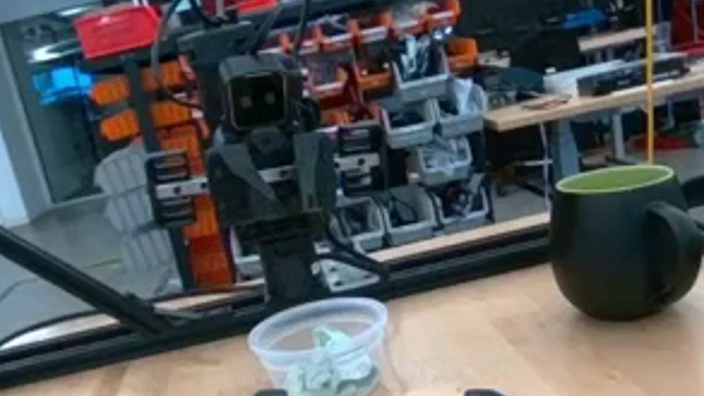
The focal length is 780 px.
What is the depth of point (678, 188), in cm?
56.4
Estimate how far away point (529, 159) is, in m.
3.913
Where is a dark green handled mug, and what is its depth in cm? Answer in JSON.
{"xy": [625, 250], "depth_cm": 56.1}
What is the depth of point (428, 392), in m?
0.557
